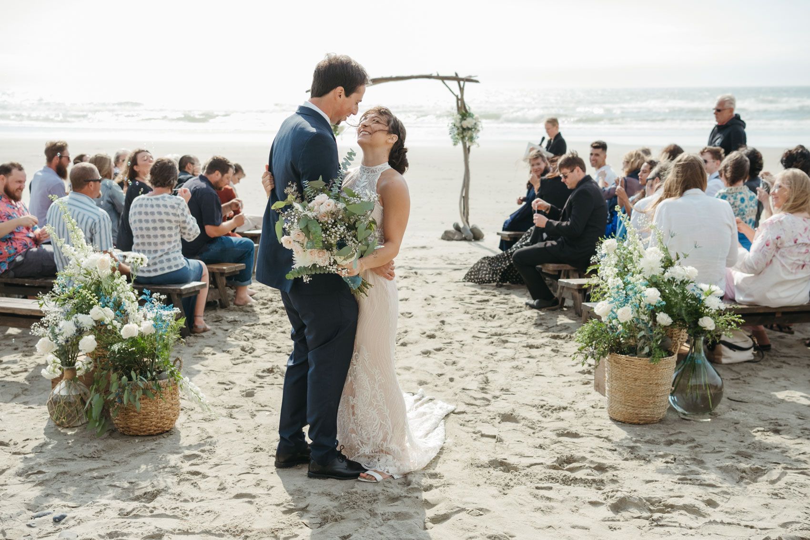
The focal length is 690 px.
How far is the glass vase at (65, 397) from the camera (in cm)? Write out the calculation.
Edges: (68, 367), (68, 427)
Real size ~ 38.8 cm
Apparent size = 427 - 367 = 60 px
Depth = focal length * real size / apparent size = 690 * 38.8 / 60 = 446.2 cm
